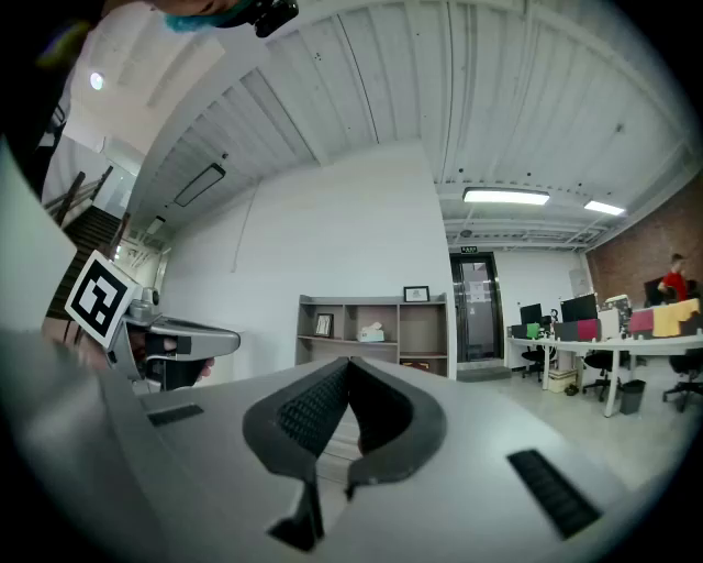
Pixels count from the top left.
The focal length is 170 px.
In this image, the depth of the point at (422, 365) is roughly 80.5 centimeters.
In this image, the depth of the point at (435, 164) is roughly 159.3 centimeters.
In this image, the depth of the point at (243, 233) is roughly 161.2 centimeters.
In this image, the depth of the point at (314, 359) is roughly 103.5 centimeters.
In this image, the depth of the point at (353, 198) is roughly 129.1 centimeters.
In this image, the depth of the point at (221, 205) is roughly 203.0 centimeters.
